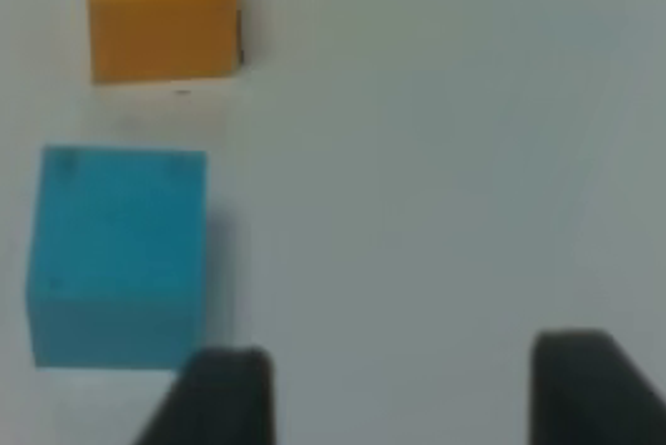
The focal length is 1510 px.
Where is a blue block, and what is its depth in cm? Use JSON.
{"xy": [116, 250], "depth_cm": 35.8}
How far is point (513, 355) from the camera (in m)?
0.385
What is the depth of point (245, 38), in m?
0.444
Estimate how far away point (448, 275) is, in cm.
39.8
